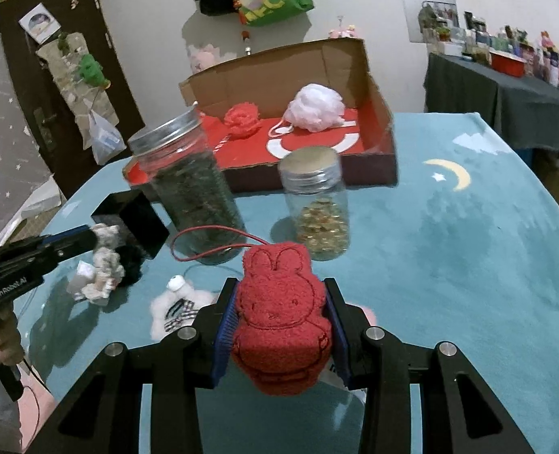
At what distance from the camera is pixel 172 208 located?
0.179 m

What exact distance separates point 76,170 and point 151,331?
1.390 meters

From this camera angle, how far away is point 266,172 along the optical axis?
251 mm

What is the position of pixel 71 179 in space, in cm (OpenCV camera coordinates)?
(-114.1, -25.3, 99.6)

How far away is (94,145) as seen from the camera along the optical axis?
107.1 centimetres

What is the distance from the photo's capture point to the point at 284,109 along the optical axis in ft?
1.475

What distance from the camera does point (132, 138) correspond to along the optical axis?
150 millimetres

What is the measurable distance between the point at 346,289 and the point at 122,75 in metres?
1.882

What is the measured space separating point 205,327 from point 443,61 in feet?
3.892

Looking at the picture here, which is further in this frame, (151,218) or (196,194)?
(151,218)

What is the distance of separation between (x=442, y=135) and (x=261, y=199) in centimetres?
28.1

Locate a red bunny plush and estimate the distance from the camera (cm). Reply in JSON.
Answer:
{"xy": [281, 316], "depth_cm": 8.9}

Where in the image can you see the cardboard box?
[381,125]

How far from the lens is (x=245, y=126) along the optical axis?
1.289 ft

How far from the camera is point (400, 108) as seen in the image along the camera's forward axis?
110.4 cm

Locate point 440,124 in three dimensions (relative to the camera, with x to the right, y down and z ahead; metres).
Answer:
(0.263, -0.166, 0.321)

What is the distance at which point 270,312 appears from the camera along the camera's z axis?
9.0 cm

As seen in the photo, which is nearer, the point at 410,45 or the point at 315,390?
the point at 315,390

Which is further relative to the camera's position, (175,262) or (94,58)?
(94,58)
